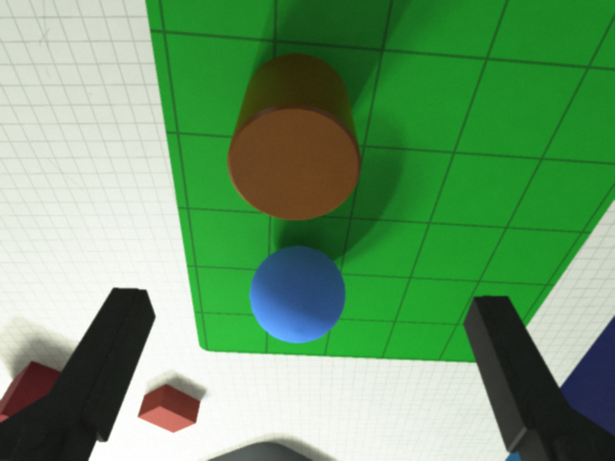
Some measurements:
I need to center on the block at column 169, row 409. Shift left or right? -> The block at column 169, row 409? left.
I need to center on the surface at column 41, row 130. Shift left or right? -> The surface at column 41, row 130? left.
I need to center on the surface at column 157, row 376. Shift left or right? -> The surface at column 157, row 376? left.
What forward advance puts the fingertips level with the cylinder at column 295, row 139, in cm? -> Still 5.6 cm.
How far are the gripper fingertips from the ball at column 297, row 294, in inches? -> Close to 3.9 in.
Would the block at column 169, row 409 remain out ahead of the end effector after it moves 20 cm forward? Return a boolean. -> False
